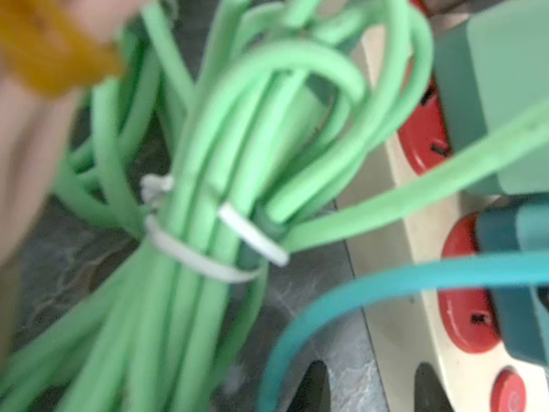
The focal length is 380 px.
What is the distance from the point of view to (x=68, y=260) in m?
0.086

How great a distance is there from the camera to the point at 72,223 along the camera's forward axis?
0.284 feet

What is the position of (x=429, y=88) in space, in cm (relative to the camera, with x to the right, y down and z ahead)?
(3.9, -2.8, 9.0)

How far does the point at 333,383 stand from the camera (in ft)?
0.366

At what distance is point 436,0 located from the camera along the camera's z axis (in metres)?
0.085

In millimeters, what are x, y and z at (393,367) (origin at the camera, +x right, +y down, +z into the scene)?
(36, 45, 113)

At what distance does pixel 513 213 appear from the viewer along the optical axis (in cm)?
8.5

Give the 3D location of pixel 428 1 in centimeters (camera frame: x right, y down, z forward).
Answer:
(3.8, -4.8, 8.7)

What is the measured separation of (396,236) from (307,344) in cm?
3.7

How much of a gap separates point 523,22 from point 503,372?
9.2cm

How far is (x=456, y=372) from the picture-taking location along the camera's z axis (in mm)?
98

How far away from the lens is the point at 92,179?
0.087m

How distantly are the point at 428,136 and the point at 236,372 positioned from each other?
7.1 centimetres

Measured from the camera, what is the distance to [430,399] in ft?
0.255

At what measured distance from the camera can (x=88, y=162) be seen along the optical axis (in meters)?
0.088
